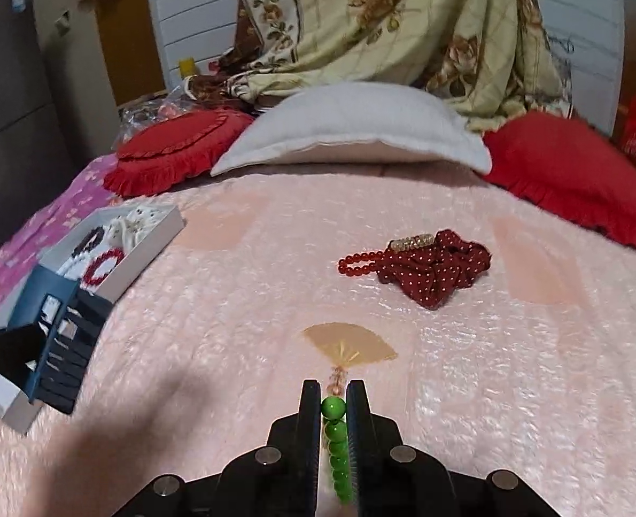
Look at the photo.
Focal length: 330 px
* **distance from camera to point x=440, y=438 (millimetres):** 174
* **range offset point x=582, y=357 behind point x=69, y=286 (millimetres):** 82
* **point x=503, y=91 depth (millimetres):** 772
* **point x=106, y=381 depth (from camera) (millimetres):** 231
